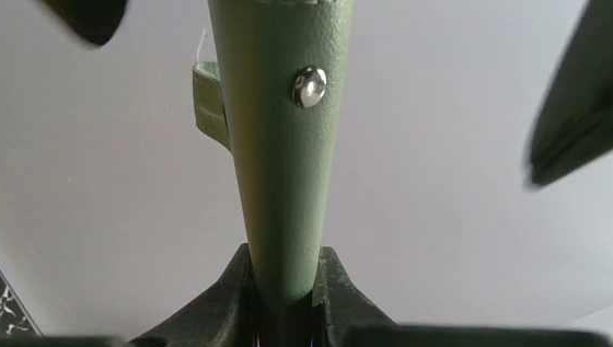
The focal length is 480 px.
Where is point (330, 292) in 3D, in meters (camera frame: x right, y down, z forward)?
(0.005, 0.025, 0.097)

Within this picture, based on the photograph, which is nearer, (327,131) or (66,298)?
(327,131)

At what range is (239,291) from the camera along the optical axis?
0.099 meters

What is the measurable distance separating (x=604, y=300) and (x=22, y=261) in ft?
3.147

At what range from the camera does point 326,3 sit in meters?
0.063

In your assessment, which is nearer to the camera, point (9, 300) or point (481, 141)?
point (9, 300)

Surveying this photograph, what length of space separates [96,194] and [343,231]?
0.357m

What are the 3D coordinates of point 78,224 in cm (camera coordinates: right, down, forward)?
(-31.9, 7.3, 66.3)

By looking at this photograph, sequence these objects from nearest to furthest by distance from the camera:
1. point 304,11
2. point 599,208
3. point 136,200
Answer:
point 304,11 < point 136,200 < point 599,208

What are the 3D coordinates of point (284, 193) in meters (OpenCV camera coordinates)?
(-0.004, 0.004, 0.082)

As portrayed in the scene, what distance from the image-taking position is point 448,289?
0.772 meters

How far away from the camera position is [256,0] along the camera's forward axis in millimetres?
62

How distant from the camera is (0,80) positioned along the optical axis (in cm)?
60.9

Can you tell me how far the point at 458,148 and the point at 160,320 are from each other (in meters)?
0.523

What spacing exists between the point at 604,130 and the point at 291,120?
0.142 ft

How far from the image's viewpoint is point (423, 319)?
77.8 centimetres

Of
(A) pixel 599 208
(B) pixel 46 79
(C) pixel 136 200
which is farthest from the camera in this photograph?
(A) pixel 599 208

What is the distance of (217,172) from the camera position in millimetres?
680

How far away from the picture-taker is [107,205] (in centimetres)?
66.5

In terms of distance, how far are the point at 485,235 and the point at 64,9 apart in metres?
0.760

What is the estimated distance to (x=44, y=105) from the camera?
0.623 metres

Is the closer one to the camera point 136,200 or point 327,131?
point 327,131

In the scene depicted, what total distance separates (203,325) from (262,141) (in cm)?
3.3
